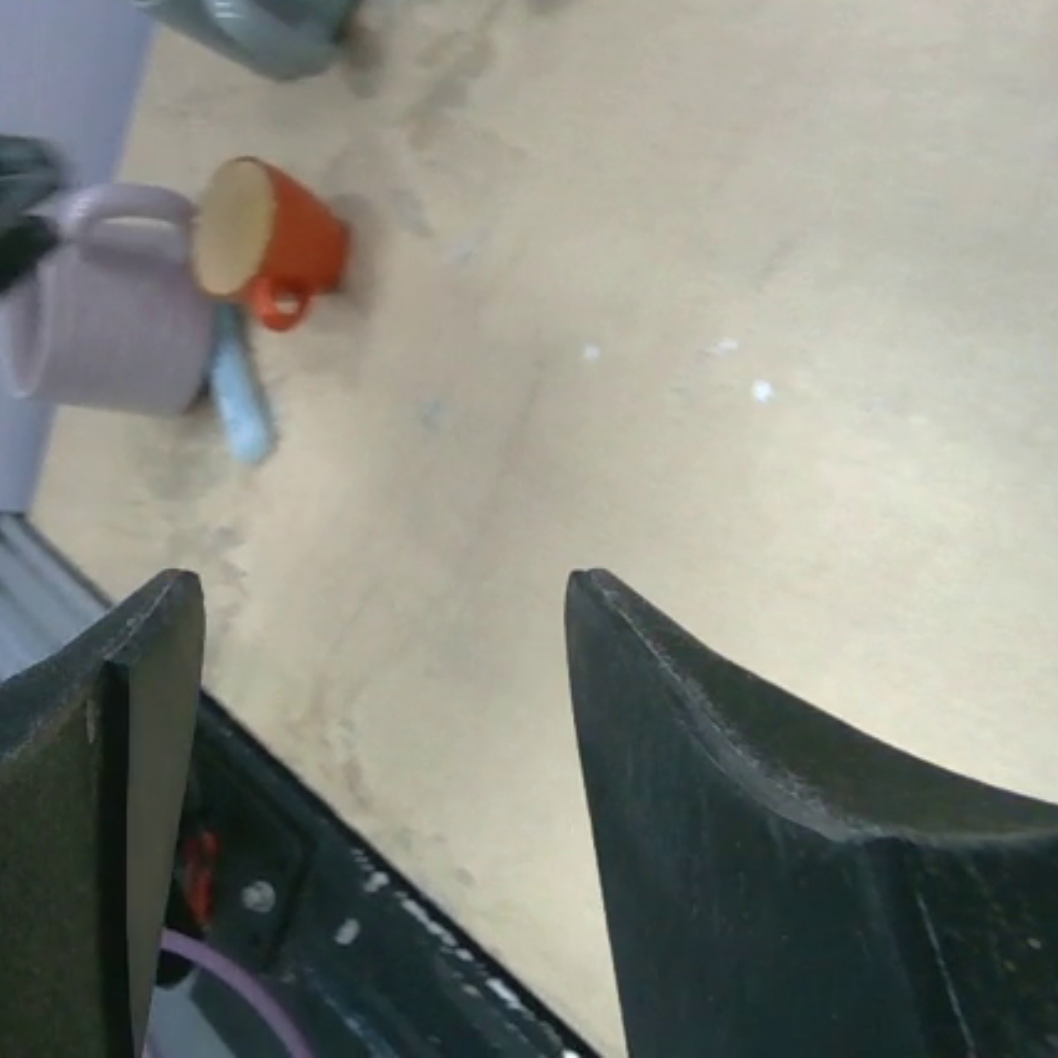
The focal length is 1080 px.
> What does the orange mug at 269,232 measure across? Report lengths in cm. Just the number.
7.6
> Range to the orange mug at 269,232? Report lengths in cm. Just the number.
46.3
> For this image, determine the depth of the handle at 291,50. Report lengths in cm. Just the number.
49.6
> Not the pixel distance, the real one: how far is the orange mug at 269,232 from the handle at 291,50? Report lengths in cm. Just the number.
9.7
